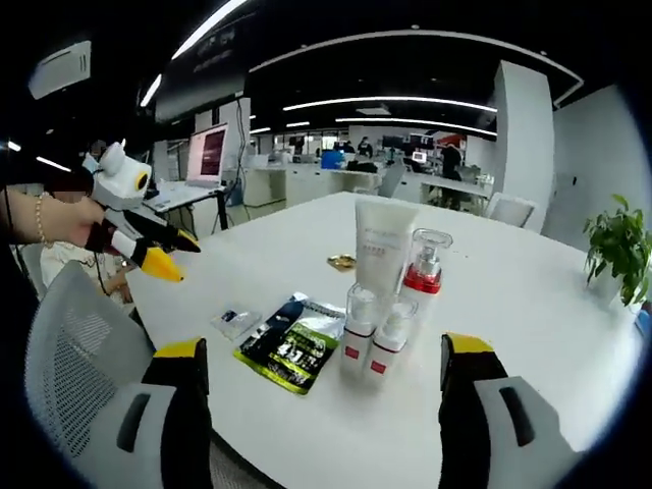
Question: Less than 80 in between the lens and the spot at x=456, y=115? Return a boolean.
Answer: False

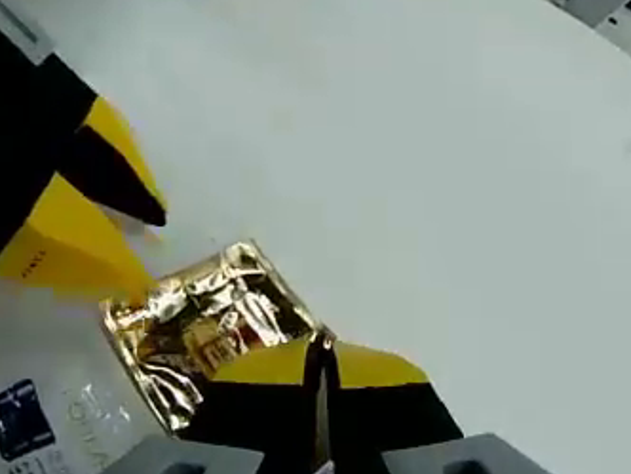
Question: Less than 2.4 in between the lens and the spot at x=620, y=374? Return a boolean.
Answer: False

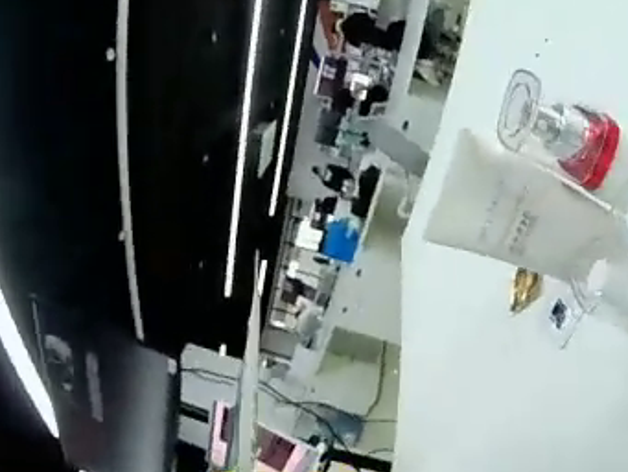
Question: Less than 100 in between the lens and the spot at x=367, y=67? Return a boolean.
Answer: False

